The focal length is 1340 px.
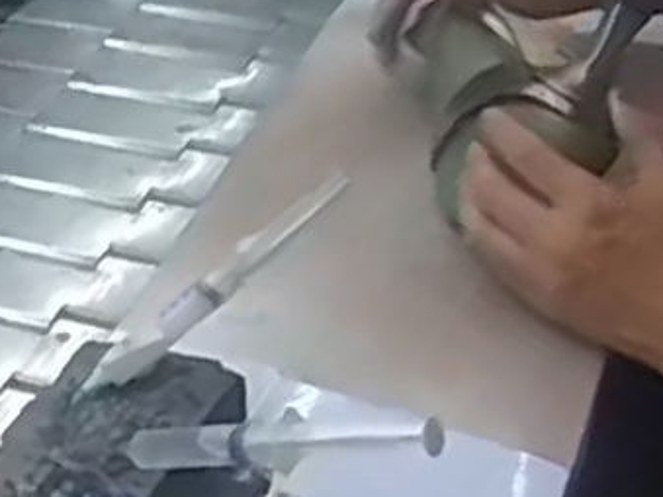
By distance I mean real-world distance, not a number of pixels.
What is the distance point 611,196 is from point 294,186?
21.5cm

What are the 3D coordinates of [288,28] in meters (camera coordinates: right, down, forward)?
(-0.036, -0.181, 1.117)

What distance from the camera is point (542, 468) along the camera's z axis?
0.628 metres

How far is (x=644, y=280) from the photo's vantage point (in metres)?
0.645

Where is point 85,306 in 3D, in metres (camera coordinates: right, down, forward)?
(-0.150, 0.035, 0.808)

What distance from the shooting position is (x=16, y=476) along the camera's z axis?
584 mm

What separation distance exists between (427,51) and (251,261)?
238mm

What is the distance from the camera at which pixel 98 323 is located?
2.635ft

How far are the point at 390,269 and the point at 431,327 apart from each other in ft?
0.133

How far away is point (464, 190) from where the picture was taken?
71.6 cm

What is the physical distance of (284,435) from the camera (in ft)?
1.786

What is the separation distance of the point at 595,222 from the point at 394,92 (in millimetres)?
211

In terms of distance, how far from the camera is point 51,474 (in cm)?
58.7

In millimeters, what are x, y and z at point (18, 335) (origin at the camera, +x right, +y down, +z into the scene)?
(-188, 52, 797)

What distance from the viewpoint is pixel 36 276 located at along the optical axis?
2.755 ft

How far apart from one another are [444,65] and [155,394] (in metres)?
0.298

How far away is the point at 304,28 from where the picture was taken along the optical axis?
3.673 ft
